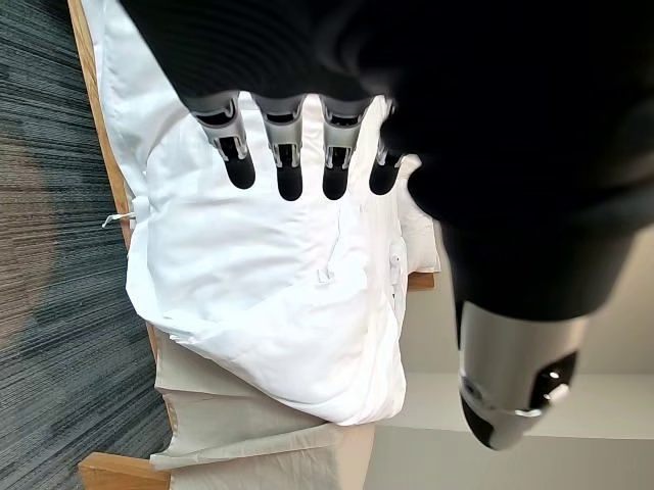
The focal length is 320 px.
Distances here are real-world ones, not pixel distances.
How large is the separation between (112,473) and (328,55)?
2.740ft

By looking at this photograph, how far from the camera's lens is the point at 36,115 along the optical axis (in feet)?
2.072

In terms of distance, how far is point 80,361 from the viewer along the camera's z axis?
0.676 metres

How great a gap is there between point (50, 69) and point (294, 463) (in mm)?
907

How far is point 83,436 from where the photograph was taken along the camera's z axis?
66.6 centimetres

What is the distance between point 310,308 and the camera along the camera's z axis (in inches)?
17.26

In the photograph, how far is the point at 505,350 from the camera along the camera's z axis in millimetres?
74

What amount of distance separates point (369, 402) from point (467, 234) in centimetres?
48.9

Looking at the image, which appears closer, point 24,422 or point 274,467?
point 274,467

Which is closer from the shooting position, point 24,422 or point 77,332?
point 24,422

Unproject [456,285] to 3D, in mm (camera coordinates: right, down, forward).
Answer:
(29, 5, 76)

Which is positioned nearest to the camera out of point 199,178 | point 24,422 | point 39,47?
point 199,178

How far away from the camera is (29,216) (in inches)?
23.91

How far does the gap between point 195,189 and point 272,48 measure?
40.0 cm

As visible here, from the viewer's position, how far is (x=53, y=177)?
656 millimetres

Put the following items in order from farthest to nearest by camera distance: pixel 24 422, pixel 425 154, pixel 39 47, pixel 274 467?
pixel 39 47, pixel 24 422, pixel 274 467, pixel 425 154

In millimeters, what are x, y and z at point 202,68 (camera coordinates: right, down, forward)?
(-30, -45, 74)

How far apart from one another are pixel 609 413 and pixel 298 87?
2.198 metres

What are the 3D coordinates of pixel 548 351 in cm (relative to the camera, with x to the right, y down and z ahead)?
(4.7, 1.9, 7.0)

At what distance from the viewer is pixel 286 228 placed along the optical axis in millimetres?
432

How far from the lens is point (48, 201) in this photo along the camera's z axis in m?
0.643

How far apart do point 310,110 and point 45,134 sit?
0.592 meters

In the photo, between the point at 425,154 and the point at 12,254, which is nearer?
the point at 425,154
